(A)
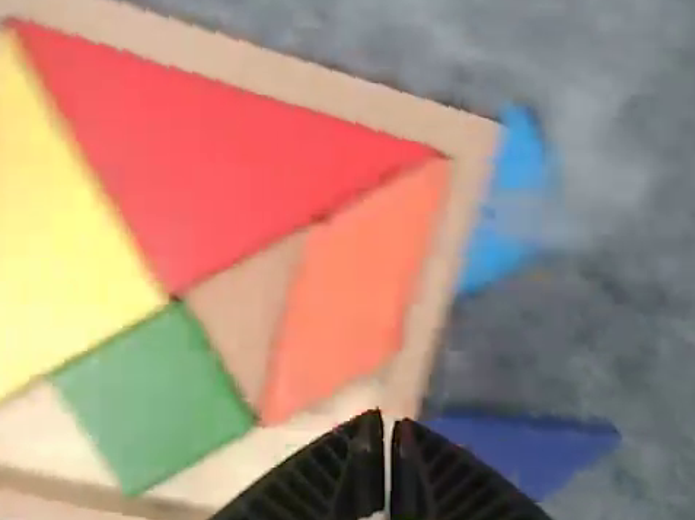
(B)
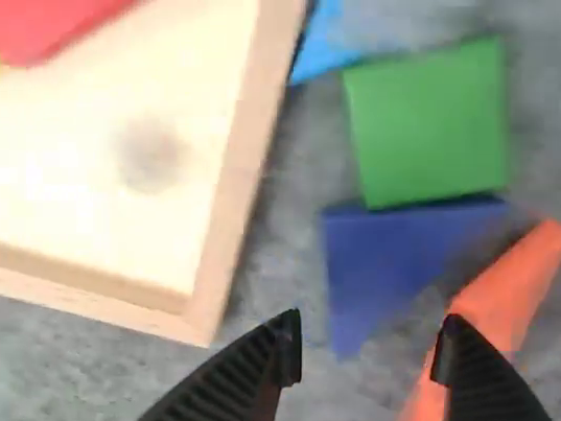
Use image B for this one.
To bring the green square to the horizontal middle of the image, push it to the left.
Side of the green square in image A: left.
